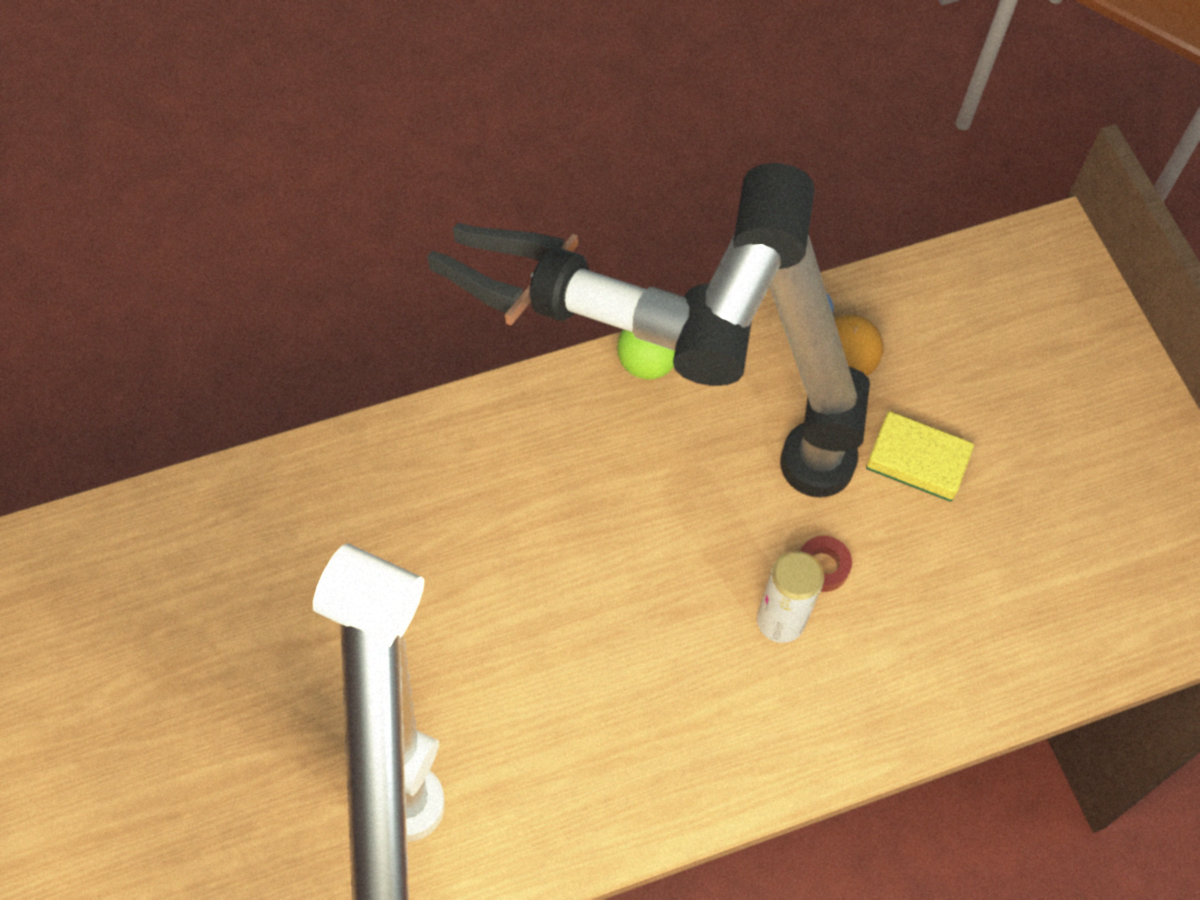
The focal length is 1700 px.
Operator: With the gripper opened to 0.03 m, will the can at (789, 596) fit between the fingers?
Robot: No.
Operator: Before the grasp: does the sponge at (920, 456) fit within a 0.033 m grip aperture?
Robot: No.
Operator: Report the depth value at the can at (789, 596).
Robot: 1.70 m.
Operator: Give an estimate of the overall length of the sponge at (920, 456).
Robot: 0.10 m.
